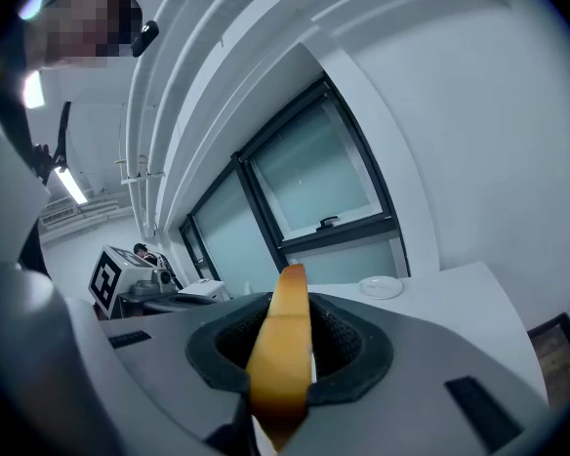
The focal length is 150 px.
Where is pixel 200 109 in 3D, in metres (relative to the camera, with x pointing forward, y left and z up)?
(0.742, 0.565, 0.773)

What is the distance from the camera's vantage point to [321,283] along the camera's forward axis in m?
1.141

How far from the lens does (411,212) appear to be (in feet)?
1.226

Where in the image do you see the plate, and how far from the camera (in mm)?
(381, 287), 448 mm

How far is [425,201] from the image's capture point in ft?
1.111

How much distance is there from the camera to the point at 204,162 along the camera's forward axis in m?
1.048

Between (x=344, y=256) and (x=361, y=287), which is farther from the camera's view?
(x=344, y=256)

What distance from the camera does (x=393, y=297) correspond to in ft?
1.261

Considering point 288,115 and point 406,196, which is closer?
point 406,196

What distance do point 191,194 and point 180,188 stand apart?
0.156 metres

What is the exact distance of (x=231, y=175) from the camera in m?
1.344

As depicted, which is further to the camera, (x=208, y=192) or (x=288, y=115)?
(x=208, y=192)

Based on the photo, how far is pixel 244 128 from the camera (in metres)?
0.848

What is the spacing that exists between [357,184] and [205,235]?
225.9 centimetres

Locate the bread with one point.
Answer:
(285, 332)

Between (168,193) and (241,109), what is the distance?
1.671 meters

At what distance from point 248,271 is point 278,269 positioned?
67.8cm

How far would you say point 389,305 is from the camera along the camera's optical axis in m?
0.365

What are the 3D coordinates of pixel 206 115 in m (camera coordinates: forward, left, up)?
(0.815, 0.557, 0.780)
